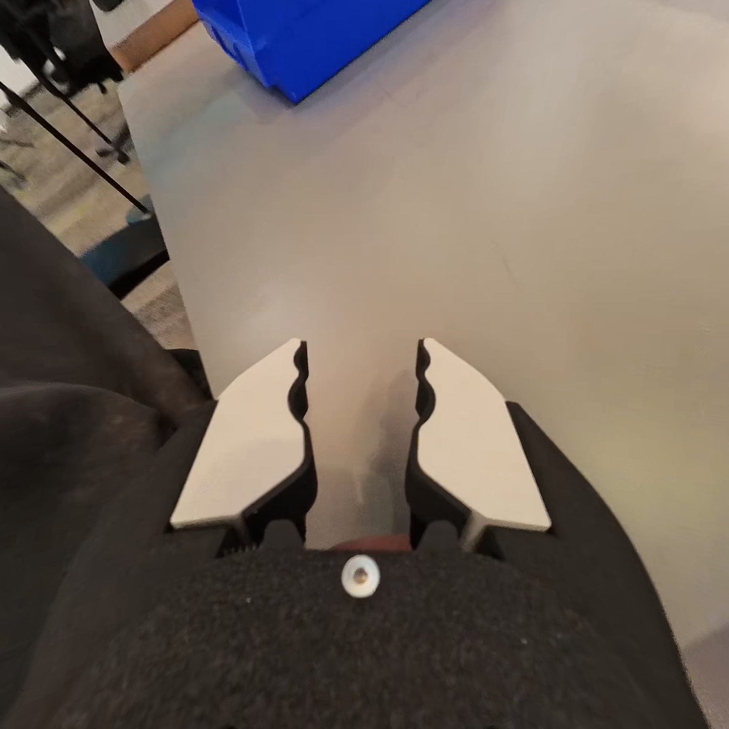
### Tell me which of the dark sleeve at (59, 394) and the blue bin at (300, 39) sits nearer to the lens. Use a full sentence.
Of the dark sleeve at (59, 394) and the blue bin at (300, 39), the lower depth value goes to the dark sleeve.

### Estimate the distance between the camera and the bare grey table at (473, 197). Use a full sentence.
From the lens, the bare grey table at (473, 197) is about 21.0 centimetres away.

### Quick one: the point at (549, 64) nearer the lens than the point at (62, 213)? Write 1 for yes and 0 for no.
1

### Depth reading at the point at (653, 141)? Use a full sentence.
By my estimate, the point at (653, 141) is 18.5 centimetres from the camera.

